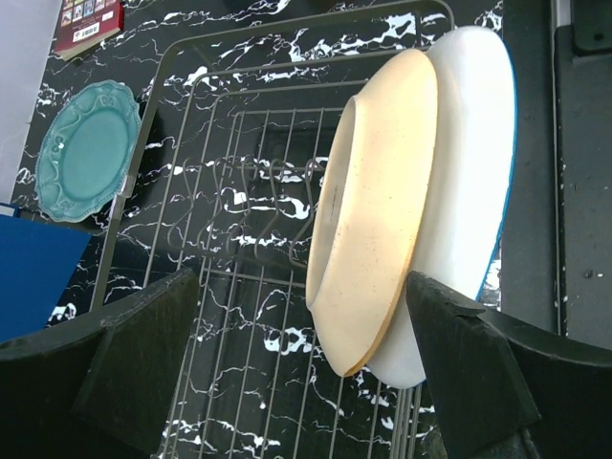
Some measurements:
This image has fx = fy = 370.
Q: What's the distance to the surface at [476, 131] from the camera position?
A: The camera is 13.4 cm from the surface at [476, 131].
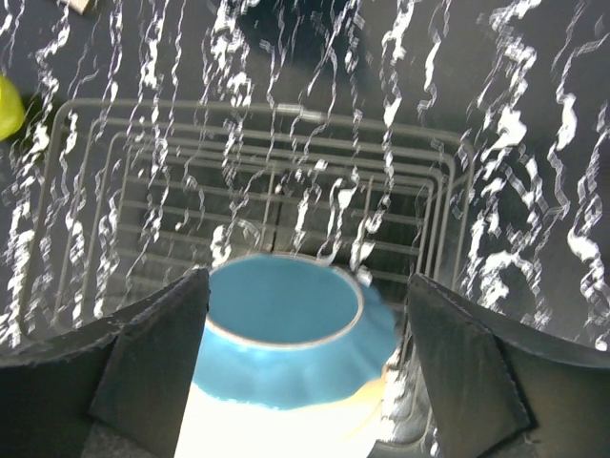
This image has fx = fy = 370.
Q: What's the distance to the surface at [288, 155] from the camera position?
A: The camera is 44.1 cm from the surface at [288, 155].
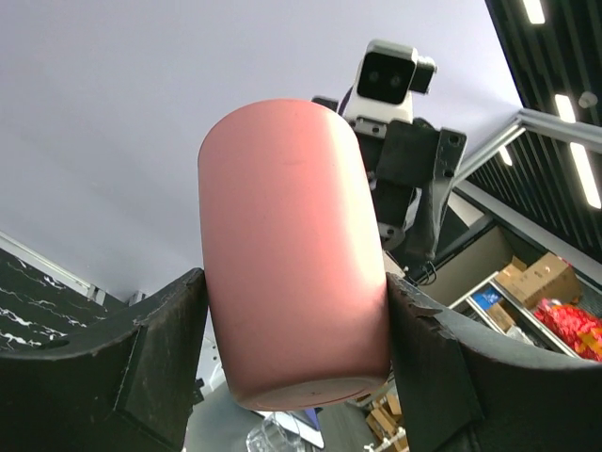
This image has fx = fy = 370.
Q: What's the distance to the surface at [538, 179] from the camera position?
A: The camera is 376.9 cm from the surface at [538, 179].
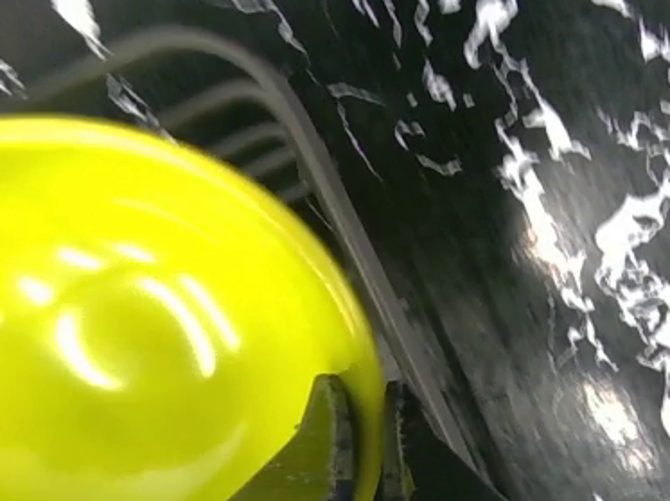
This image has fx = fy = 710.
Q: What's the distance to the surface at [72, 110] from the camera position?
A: The camera is 25.0 cm from the surface at [72, 110].
